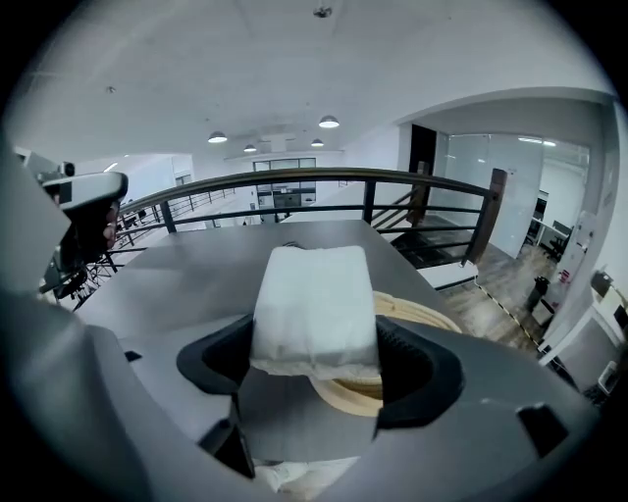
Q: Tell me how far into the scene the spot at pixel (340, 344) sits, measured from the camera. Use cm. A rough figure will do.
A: Approximately 6 centimetres.
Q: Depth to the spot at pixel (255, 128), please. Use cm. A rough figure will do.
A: Approximately 504 centimetres.
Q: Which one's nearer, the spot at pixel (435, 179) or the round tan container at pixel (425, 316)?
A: The round tan container at pixel (425, 316).
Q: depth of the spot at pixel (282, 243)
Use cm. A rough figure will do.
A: Approximately 59 centimetres.
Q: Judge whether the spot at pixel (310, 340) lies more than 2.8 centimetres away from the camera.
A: Yep.
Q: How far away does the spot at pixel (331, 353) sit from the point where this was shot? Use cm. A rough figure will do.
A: Approximately 6 centimetres.
